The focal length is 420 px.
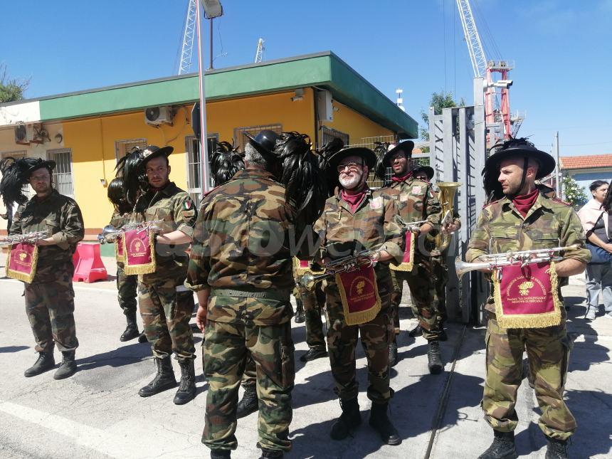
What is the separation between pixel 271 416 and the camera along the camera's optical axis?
7.89 feet

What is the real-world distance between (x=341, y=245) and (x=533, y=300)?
4.28 feet

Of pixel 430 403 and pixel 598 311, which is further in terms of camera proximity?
pixel 598 311

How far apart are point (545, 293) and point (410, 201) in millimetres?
2173

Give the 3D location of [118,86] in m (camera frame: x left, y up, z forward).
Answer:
(4.72, 3.60, 10.54)

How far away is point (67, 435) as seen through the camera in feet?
10.5

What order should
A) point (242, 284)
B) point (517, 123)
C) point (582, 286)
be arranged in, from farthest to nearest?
point (517, 123)
point (582, 286)
point (242, 284)

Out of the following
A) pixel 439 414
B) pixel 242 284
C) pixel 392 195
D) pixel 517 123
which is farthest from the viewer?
pixel 517 123

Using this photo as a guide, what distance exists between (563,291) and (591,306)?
69.0 inches

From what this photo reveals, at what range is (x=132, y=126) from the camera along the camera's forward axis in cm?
1145

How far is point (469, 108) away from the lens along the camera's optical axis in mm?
5316

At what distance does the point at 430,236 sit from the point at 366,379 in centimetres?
181

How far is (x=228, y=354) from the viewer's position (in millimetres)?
2463

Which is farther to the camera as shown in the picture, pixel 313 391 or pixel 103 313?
pixel 103 313

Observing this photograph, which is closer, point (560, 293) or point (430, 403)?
point (560, 293)

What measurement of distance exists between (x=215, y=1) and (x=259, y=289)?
27.6 feet

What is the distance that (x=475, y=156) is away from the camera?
17.3 ft

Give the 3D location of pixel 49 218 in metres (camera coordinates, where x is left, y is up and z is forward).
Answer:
(2.68, 0.11, 4.37)

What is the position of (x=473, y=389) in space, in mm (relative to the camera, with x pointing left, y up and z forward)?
(-1502, -1435, 3754)

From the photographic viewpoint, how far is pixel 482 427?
3.14 metres

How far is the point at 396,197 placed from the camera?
4598 millimetres

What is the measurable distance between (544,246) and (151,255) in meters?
3.05

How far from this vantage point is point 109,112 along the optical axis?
11.0m
